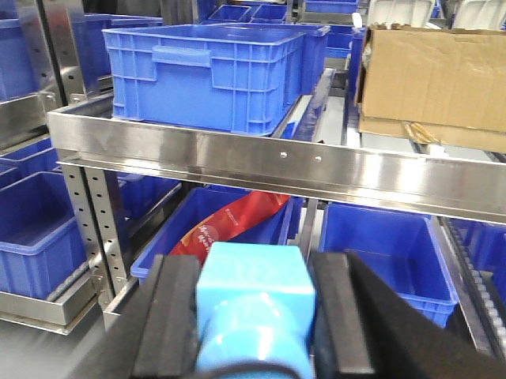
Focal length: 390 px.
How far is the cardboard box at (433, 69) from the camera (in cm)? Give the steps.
Actual size ~ 18.2 cm
Edges: (430, 134), (436, 30)
Size in the image = sqrt((436 - 430)**2 + (134 - 30)**2) = 104 px
Depth = focal length * actual size / size in the image = 390 * 18.2 / 104 = 68.2 cm
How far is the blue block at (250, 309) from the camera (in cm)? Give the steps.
Actual size ~ 2.8 cm
Edges: (197, 307), (313, 312)
Size in the image = sqrt((313 - 197)**2 + (312 - 307)**2) = 116 px
Depth = focal length * actual size / size in the image = 390 * 2.8 / 116 = 9.4 cm
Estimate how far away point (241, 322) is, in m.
0.089
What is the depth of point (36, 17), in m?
0.806
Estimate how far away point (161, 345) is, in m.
0.076
